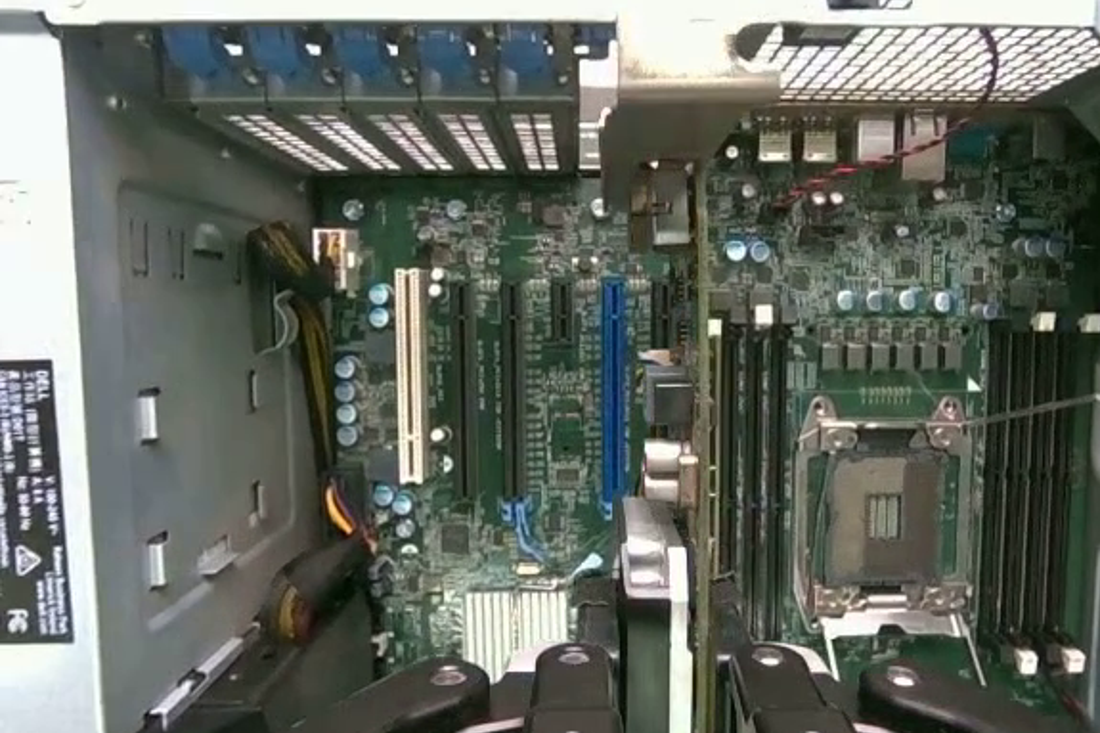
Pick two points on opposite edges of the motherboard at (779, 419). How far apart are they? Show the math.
Real size: about 31.2 cm
Endpoints: (338, 430), (1082, 413)
Apparent size = sqrt((1082 - 338)^2 + (430 - 413)^2) = 744 px
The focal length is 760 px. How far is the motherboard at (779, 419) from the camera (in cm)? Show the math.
Distance from the camera = focal length * real size / apparent size = 760 * 31.2 / 744 = 31.9 cm
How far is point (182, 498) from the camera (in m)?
0.207
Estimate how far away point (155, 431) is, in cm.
19.3
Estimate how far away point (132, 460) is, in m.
0.183
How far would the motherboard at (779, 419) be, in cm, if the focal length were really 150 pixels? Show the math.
Distance from the camera = focal length * real size / apparent size = 150 * 31.2 / 744 = 6.3 cm
